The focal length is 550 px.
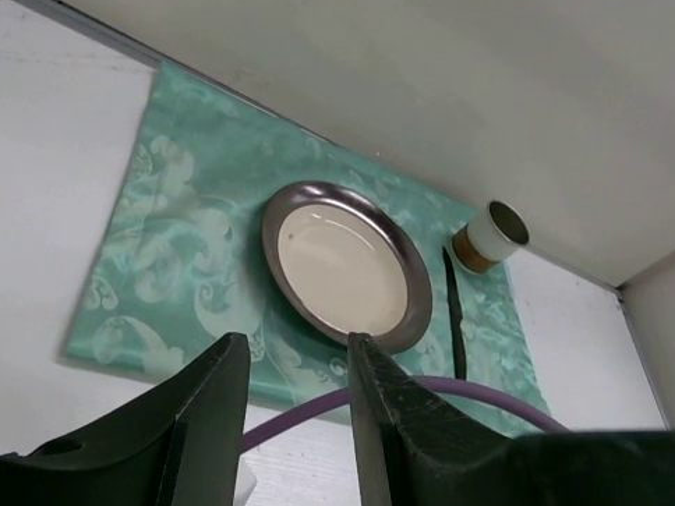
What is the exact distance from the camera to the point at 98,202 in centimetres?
49.6

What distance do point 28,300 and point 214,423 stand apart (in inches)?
14.84

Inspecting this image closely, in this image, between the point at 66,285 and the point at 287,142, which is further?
the point at 287,142

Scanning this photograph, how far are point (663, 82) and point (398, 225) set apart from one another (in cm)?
39.4

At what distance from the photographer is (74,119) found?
1.761 feet

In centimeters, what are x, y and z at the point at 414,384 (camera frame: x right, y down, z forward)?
(1.4, 2.5, 10.2)

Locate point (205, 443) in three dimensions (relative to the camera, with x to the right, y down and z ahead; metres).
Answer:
(-0.023, 0.033, 0.093)

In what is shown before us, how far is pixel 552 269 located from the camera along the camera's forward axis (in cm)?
91.8

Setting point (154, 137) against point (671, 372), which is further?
point (671, 372)

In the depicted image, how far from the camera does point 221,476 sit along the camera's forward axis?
108 millimetres

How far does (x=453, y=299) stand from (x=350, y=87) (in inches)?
11.97

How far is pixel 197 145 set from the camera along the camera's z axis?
604 mm

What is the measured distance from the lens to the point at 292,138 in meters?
0.699

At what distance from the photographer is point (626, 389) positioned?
83.5 centimetres

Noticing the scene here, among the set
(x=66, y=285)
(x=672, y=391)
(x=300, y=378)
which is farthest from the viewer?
(x=672, y=391)

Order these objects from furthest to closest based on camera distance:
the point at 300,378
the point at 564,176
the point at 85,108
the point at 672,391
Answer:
the point at 672,391 > the point at 564,176 > the point at 85,108 > the point at 300,378

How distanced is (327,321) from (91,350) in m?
0.233

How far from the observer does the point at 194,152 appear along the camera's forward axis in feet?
1.954

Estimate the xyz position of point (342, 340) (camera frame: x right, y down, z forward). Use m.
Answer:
(0.004, 0.086, 0.528)

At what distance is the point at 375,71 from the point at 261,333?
1.239 ft

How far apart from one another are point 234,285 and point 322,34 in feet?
1.089

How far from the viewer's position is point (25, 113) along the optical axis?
50.8 centimetres
